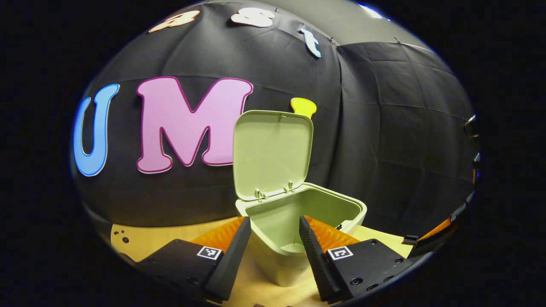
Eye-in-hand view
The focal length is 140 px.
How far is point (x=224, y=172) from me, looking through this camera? Approx. 16 inches.
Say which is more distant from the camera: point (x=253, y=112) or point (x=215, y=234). Point (x=253, y=112).
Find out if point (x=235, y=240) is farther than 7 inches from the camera No.
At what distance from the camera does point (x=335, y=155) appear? Approx. 31 inches.
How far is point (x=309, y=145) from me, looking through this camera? Approx. 13 inches.
